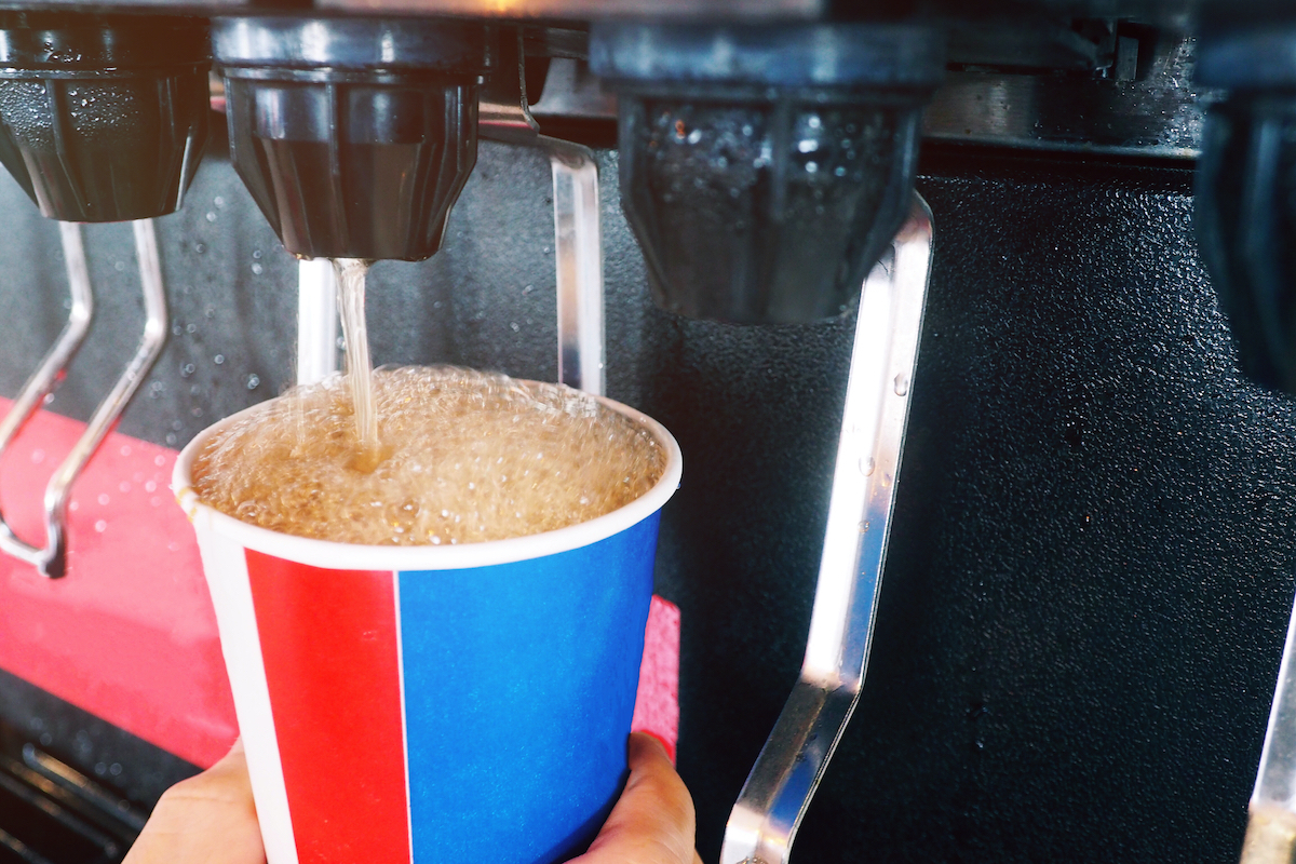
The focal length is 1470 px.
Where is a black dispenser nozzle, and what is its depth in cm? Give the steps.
Position in the image: (766, 157)
Edges: (634, 227), (942, 64)
Apparent span = sqrt((942 - 634)**2 + (227 - 64)**2) = 348 px
True span ~ 5.1 cm
Distance from the camera = focal length * true span / apparent span = 1470 * 5.1 / 348 = 21.5 cm
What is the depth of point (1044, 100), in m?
0.318
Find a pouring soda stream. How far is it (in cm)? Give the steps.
Position in the image: (358, 356)
Edges: (348, 258), (368, 470)
Apparent span = sqrt((368 - 348)**2 + (470 - 258)**2) = 213 px
True span ~ 4.3 cm
Distance from the camera = focal length * true span / apparent span = 1470 * 4.3 / 213 = 29.7 cm
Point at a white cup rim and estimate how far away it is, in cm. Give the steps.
Position in the image: (423, 552)
Edges: (194, 525), (673, 494)
Apparent span = sqrt((673 - 194)**2 + (525 - 494)**2) = 480 px
True span ~ 8.9 cm
Distance from the camera = focal length * true span / apparent span = 1470 * 8.9 / 480 = 27.3 cm
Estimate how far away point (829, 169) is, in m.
0.212
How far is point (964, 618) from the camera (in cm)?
36.2
